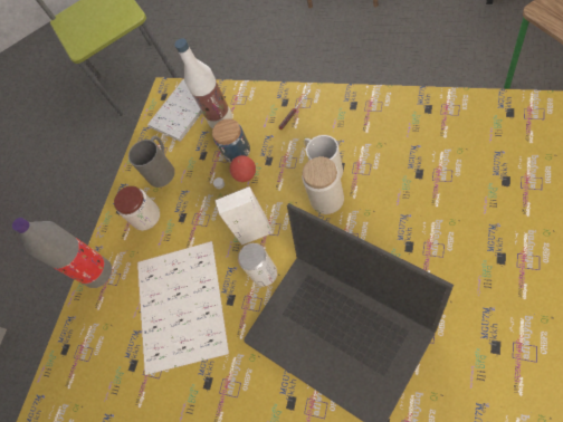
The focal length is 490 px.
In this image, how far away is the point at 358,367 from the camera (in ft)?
3.454

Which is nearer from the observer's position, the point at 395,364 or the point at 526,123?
the point at 395,364

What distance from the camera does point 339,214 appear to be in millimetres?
1239

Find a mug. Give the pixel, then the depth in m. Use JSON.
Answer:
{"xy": [155, 169], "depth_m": 1.326}

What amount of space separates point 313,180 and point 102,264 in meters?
0.591

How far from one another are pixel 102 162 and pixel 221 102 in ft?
5.259

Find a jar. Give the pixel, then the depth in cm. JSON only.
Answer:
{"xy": [323, 185], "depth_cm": 112.2}

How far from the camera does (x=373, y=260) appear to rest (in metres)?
0.973

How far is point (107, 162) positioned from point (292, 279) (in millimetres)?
1895

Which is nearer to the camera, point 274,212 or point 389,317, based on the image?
point 389,317

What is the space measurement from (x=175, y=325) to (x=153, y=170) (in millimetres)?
419

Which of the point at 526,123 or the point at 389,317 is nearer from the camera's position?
the point at 389,317

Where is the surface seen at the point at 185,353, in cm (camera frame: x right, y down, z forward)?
(-22.7, 33.9, 116.1)

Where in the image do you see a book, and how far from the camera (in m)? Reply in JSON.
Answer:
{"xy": [177, 114], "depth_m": 1.487}

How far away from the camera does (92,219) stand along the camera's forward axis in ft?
8.458

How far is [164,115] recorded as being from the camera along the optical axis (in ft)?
4.906

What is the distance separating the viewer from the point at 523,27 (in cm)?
205.9

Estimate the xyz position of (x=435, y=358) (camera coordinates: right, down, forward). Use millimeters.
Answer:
(325, 313, 1040)

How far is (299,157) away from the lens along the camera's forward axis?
4.397 feet

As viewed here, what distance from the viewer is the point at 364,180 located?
4.157 feet
